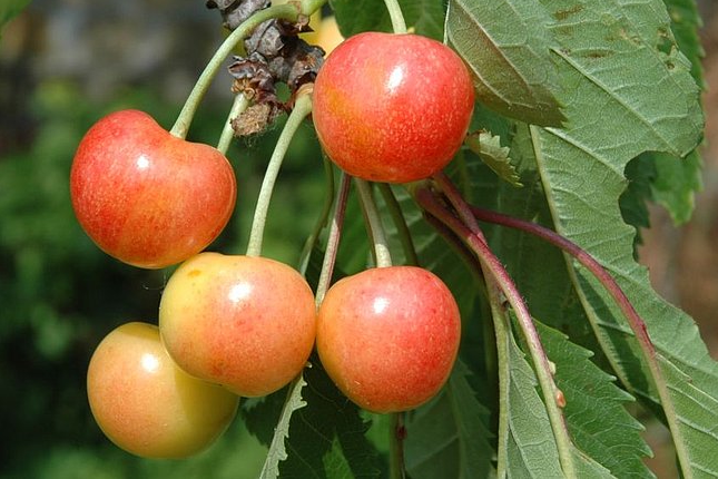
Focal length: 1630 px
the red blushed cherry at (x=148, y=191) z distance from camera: 220 millimeters
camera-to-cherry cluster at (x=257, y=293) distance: 217 millimeters
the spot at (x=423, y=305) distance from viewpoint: 218 millimeters
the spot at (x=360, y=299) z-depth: 218 millimeters
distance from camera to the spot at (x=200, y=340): 219 millimeters
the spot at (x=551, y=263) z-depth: 259 millimeters
